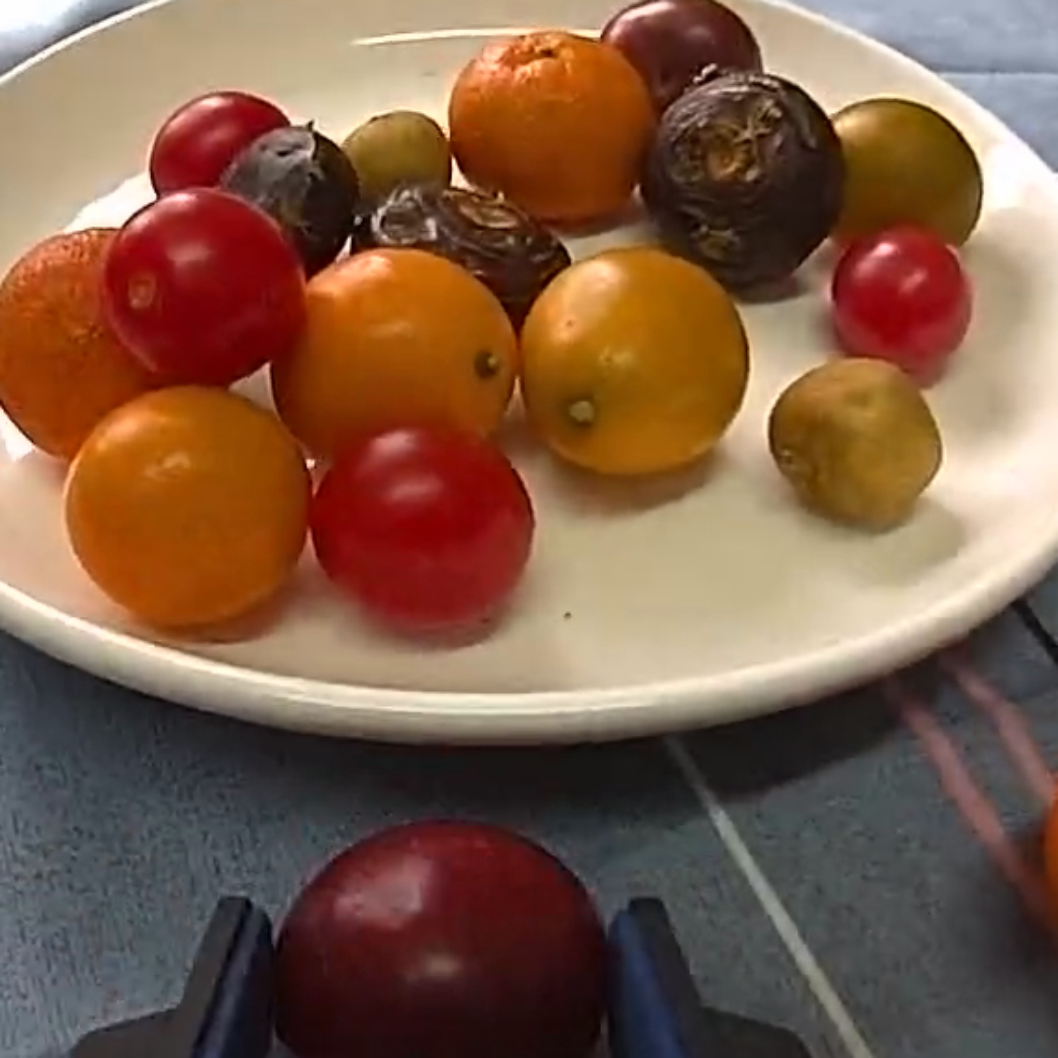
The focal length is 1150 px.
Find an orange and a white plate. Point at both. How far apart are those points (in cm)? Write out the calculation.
Orange: at (188, 489), depth ≈ 15.1 cm
White plate: at (705, 607), depth ≈ 17.5 cm
Difference in the image plane ≈ 7.7 cm
Depth difference = 17.5 - 15.1 = 2.4 cm
Total distance = √(difference in the image plane² + depth difference²) = √(7.7² + 2.4²) = 8.1 cm
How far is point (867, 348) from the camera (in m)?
0.201
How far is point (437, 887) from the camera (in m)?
0.113
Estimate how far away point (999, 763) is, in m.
0.165
